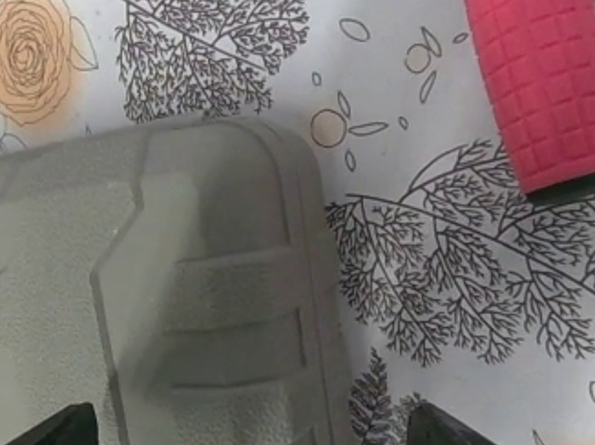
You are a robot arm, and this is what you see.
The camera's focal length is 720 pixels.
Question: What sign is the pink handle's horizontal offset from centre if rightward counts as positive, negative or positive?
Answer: positive

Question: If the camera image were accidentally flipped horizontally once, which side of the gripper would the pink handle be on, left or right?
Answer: left

